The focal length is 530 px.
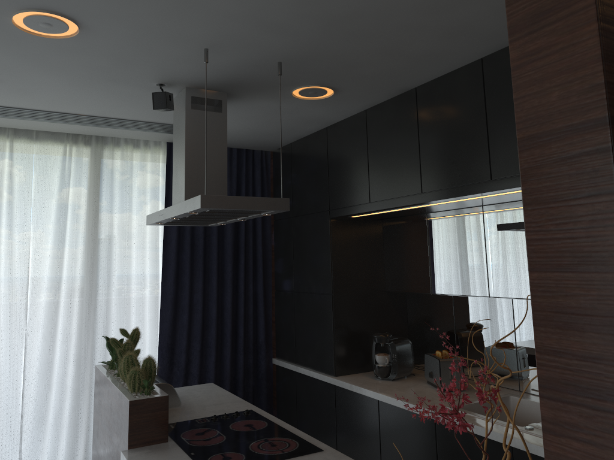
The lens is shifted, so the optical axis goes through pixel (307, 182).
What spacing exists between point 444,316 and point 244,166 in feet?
6.77

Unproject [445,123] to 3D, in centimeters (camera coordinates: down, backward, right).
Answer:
(-32, -286, 75)

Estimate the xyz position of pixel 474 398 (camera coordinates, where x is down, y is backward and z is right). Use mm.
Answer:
(1232, -3019, 955)

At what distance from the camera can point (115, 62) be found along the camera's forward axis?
8.59 feet

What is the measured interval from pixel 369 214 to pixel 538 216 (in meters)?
3.06

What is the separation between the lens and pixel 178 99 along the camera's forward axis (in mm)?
3099

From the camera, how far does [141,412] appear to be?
2368 millimetres

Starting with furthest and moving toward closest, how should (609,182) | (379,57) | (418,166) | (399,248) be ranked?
(399,248) → (418,166) → (379,57) → (609,182)

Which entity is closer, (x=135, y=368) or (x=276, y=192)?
(x=135, y=368)

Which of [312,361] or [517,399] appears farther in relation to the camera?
[312,361]

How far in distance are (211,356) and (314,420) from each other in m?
0.96

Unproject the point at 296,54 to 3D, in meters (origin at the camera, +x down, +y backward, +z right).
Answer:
(-0.62, -2.58, -0.05)

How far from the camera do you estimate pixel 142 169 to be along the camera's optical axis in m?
4.26

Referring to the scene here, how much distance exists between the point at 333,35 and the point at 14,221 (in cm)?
278

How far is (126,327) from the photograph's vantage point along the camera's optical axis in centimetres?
400

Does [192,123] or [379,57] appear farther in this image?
[192,123]

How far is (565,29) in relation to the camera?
1.86ft

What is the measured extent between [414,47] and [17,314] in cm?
321

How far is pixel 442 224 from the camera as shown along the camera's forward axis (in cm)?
351

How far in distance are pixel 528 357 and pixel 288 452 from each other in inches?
64.7

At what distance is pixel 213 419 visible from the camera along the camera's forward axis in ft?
8.93

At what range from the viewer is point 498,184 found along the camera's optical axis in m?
2.53

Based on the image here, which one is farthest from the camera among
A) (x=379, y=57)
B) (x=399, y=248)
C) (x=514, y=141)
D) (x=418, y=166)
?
(x=399, y=248)
